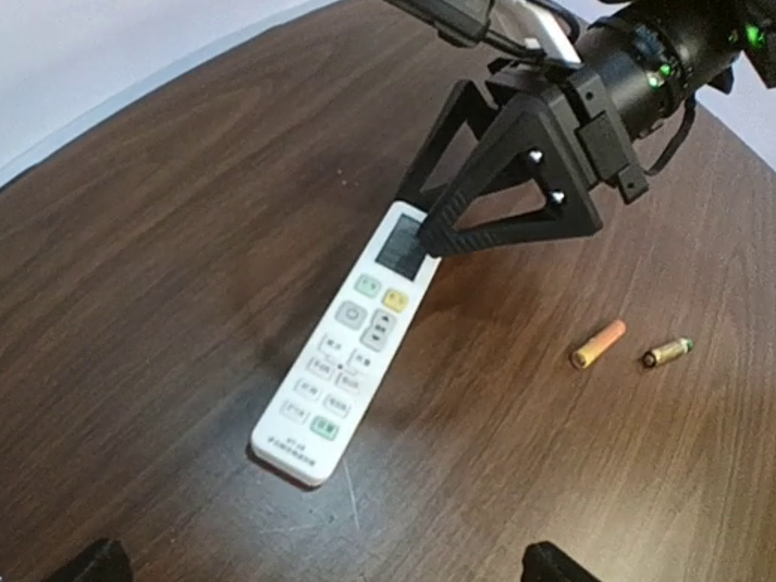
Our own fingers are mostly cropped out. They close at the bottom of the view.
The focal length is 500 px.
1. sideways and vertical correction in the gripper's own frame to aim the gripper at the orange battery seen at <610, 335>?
Right 0.16 m and down 0.03 m
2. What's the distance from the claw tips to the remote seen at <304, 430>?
0.11 m
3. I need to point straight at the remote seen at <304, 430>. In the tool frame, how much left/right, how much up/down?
Left 0.01 m and down 0.04 m
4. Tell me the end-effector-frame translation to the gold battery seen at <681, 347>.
Right 0.22 m, down 0.04 m and forward 0.17 m
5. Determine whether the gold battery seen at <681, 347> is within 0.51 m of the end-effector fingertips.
Yes
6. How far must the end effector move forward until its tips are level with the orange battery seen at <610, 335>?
0.17 m
